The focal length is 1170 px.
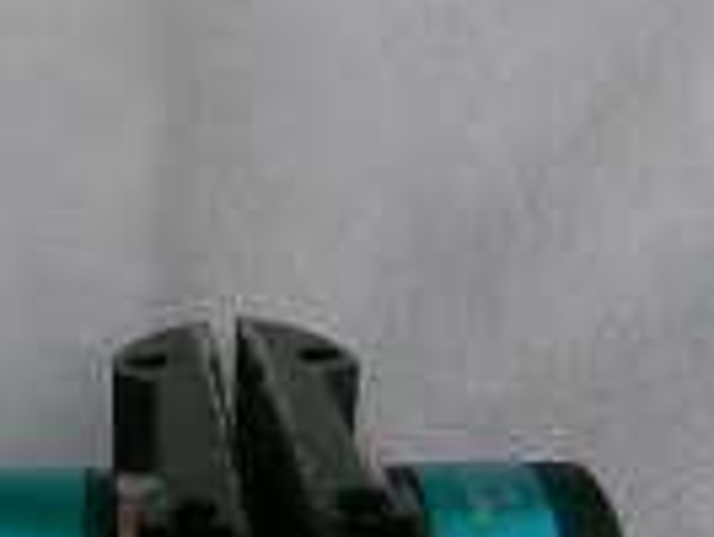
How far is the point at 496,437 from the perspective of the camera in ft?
0.545

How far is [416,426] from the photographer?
16.6 centimetres

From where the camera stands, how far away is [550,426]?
168 millimetres

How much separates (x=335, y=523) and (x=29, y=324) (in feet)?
0.317

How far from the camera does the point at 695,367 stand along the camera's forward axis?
17.2cm

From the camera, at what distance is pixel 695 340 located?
0.173 meters

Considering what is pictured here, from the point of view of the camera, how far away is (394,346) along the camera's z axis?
6.70 inches

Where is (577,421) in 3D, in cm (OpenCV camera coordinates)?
(2.9, 2.1, 16.8)

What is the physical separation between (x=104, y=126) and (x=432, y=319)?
0.057 meters

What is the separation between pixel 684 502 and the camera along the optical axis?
0.166 meters

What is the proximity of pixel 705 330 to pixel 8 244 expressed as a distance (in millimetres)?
99

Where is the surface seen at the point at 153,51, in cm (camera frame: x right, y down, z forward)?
(-3.2, -3.3, 18.1)

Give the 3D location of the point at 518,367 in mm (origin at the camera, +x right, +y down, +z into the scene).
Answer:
(21, 14, 170)

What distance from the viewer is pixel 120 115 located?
0.178 m

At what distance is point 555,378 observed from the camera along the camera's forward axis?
0.170m

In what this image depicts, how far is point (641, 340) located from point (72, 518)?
0.106 metres
